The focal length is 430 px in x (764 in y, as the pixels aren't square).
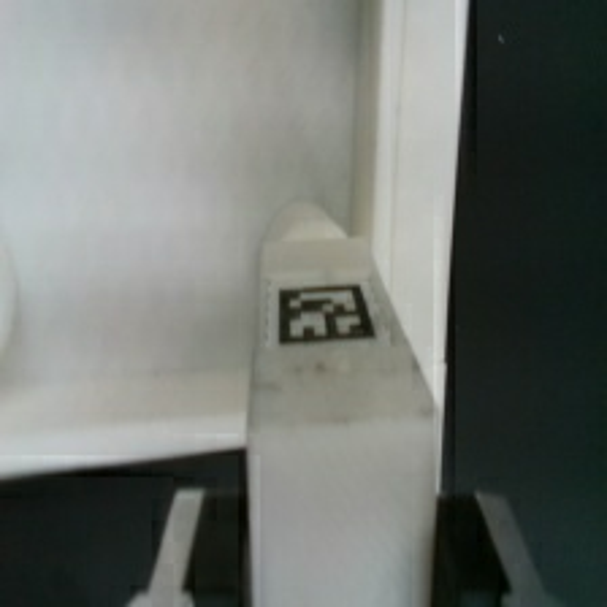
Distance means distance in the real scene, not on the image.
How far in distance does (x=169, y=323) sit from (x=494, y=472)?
0.144 meters

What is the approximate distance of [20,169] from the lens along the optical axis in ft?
0.459

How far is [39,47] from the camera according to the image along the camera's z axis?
0.447 feet

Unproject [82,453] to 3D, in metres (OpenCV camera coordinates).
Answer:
(-0.068, 0.026, 0.130)

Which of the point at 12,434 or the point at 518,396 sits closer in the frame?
the point at 12,434

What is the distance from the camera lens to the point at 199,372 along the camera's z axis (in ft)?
0.510

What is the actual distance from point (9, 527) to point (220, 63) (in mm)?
123

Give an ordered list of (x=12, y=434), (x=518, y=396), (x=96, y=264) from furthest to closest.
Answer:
1. (x=518, y=396)
2. (x=96, y=264)
3. (x=12, y=434)

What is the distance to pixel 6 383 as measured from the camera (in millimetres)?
143

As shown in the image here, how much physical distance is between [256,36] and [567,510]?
0.185m

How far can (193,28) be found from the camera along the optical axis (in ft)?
0.471

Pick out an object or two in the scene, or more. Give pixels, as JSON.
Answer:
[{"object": "leg", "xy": [340, 380]}]

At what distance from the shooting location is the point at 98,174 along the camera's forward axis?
0.474 ft

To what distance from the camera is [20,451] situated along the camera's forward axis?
0.417 feet

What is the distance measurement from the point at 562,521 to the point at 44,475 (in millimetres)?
223

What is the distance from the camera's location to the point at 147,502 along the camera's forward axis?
166 millimetres

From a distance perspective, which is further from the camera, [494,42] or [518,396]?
[518,396]

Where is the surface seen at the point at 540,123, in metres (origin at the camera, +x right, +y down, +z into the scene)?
(0.094, -0.040, 0.173)
